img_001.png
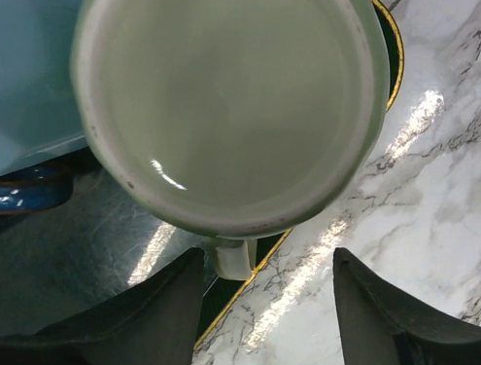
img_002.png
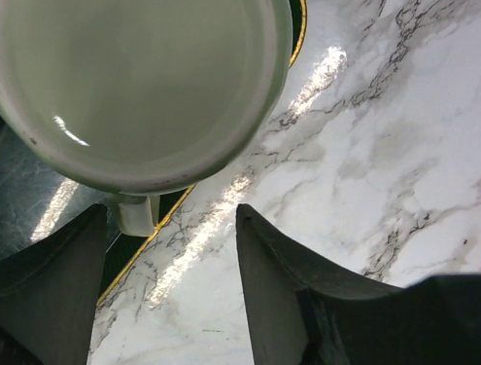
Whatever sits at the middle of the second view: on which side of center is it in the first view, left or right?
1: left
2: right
2
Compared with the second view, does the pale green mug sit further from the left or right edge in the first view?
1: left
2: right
1
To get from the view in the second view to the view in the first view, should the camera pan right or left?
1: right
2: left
2
